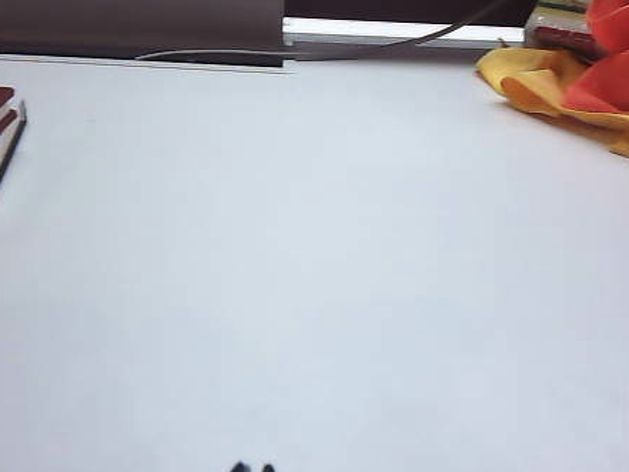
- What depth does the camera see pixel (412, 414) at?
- 11.7 inches
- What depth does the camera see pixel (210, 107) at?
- 23.3 inches
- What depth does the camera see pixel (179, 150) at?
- 20.1 inches
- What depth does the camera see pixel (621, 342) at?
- 13.7 inches
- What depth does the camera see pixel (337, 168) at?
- 19.6 inches
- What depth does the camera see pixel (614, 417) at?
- 11.9 inches
